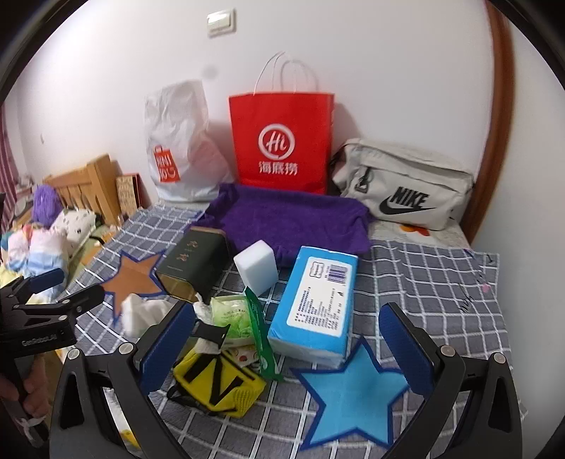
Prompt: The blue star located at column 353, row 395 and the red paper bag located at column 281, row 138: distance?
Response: Approximately 19.4 in

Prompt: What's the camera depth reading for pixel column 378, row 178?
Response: Approximately 17.4 in

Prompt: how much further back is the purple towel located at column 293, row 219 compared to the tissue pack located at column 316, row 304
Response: Approximately 9.0 in

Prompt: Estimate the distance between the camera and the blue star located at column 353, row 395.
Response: Approximately 8.0 in

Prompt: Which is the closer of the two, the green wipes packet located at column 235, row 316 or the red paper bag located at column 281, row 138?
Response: The green wipes packet

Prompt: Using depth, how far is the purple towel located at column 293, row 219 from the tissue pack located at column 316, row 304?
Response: Approximately 10.3 in

